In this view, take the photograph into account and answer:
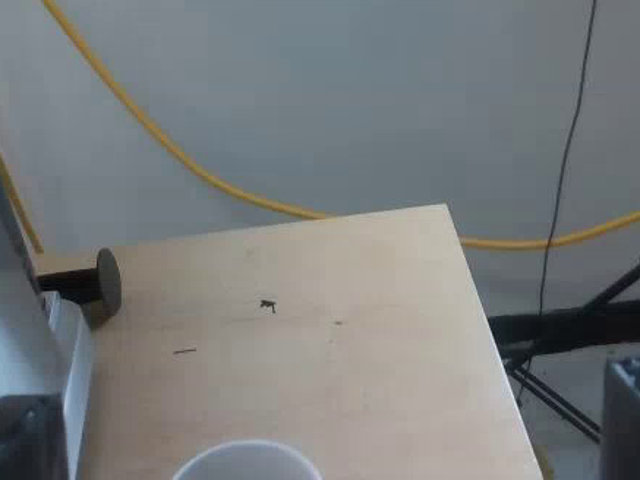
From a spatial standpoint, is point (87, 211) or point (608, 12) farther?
point (87, 211)

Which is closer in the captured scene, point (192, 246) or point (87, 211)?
point (192, 246)

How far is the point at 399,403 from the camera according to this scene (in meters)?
0.581

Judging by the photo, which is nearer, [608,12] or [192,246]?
[192,246]

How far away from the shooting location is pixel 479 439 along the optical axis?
55.2 centimetres

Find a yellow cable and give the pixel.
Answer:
(134, 113)

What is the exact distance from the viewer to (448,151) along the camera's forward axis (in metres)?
1.186

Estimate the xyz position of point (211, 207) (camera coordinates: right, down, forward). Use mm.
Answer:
(-150, -46, 1237)

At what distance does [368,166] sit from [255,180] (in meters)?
0.154

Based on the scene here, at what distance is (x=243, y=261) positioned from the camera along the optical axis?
0.708 metres

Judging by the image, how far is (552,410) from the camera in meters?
1.442

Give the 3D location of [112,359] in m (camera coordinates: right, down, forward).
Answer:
(-0.148, 0.085, 0.637)

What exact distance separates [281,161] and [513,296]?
0.422 metres

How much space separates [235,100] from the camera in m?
1.133

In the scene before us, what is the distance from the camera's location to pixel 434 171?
120.7cm

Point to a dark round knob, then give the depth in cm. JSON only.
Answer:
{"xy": [100, 284], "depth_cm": 64.9}

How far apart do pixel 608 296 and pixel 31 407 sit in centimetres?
120.2

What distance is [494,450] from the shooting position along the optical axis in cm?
54.6

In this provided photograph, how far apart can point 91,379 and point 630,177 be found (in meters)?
0.835
